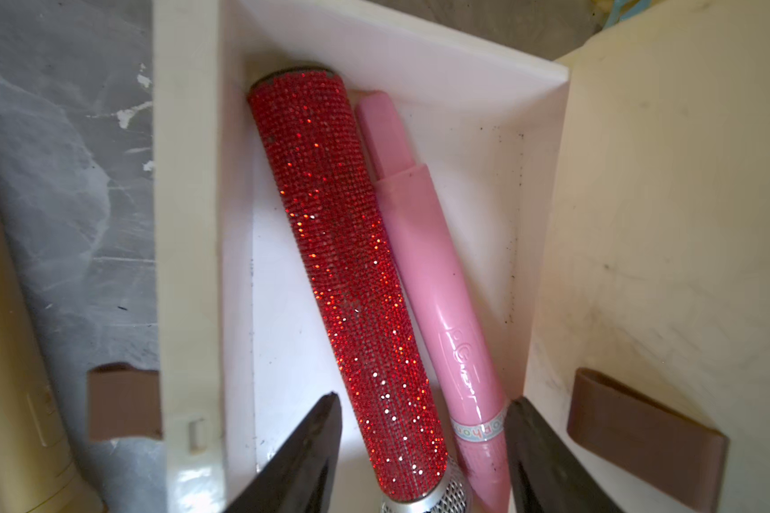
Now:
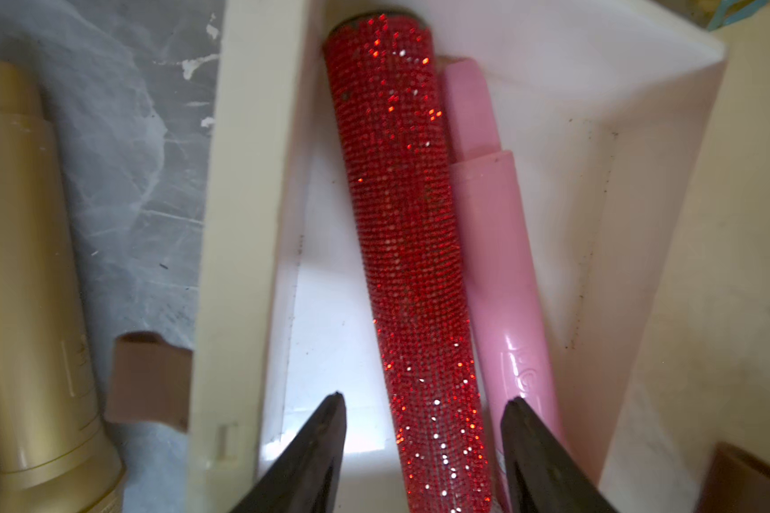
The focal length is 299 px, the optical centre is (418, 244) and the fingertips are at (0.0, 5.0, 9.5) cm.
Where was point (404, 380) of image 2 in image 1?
[354, 369]
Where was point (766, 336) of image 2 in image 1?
[603, 286]
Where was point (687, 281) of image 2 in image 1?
[558, 253]
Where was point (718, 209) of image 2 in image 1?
[573, 196]
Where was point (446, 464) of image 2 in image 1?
[398, 434]
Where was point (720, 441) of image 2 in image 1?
[579, 367]
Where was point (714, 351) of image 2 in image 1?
[577, 303]
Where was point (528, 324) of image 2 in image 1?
[459, 305]
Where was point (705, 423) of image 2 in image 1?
[574, 357]
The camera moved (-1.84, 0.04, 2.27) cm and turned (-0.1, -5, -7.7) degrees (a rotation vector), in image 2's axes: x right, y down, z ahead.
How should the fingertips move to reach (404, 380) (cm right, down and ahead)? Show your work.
Match in image 1: (354, 369)
Lens distortion: small
Corrected for the turn = (354, 369) rotated by (0.1, 5, 7.7) degrees = (365, 358)
Disparity in x = 365 - 404 = -39 px
Pixels from centre = 365 - 418 = -53 px
Depth = (focal length × move right - pixels from centre × move ahead) / disparity = (299 × (-1.84) - (-53) × 2.27) / (-39) = (-550.16 - (-120.31)) / (-39) = -429.85 / (-39) = 11.0 cm
Right of the camera ≈ -0.5 cm
Down from the camera ≈ 4.7 cm
From the fingertips = (right, down, depth) - fingertips = (-0.5, 4.7, 11.0) - (0.0, 5.0, 9.5) = (-0.5, -0.3, 1.5) cm
Would the fingertips close on that exact spot? maybe
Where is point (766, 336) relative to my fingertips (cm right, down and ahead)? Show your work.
Match in image 1: (603, 286)
Lens distortion: small
Corrected for the turn = (603, 286) rotated by (0.1, 5, 7.7) degrees = (633, 316)
Disparity in x = 633 - 766 = -133 px
Pixels from centre = 633 - 418 = 215 px
Depth = (focal length × move right - pixels from centre × move ahead) / disparity = (299 × (-1.84) - 215 × 2.27) / (-133) = (-550.16 - 488.05) / (-133) = -1038.21 / (-133) = 7.8 cm
Right of the camera = (x - centre x) × depth / focal length = (766 - 418) × 7.8 / 299 = 9.1 cm
Down from the camera = (y - centre y) × depth / focal length = (336 - 244) × 7.8 / 299 = 2.4 cm
From the fingertips = (right, down, depth) - fingertips = (9.1, 2.4, 7.8) - (0.0, 5.0, 9.5) = (9.1, -2.6, -1.7) cm
Would the fingertips close on that exact spot? no
